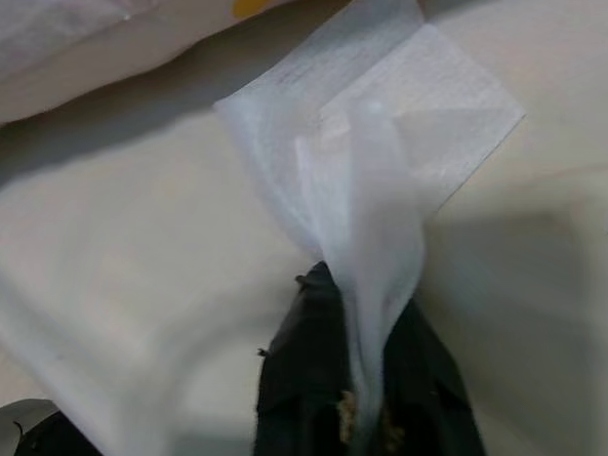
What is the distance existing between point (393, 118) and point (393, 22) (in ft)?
0.10

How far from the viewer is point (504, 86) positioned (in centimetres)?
10.2

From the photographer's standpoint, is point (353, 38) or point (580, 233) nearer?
point (580, 233)

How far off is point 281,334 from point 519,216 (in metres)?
0.06

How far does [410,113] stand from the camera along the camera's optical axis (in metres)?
0.11

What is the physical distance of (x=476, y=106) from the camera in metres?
0.11

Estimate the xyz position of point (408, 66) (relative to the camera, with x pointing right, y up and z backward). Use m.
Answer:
(0.029, 0.045, -0.116)

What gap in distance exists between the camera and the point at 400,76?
0.12 metres

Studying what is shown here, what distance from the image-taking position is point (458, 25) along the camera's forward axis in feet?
0.37

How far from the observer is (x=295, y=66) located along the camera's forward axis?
0.12 metres

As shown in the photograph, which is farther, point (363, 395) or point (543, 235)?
point (543, 235)

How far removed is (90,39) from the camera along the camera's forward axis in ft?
0.43

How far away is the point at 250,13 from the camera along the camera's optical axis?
114mm

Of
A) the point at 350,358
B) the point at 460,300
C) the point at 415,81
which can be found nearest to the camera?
the point at 350,358

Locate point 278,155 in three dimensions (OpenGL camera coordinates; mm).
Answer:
(-7, 19, -109)

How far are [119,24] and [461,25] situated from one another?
0.324 feet

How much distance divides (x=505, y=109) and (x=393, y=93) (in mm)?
29

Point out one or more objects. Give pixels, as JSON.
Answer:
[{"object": "white tissue", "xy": [368, 177]}]
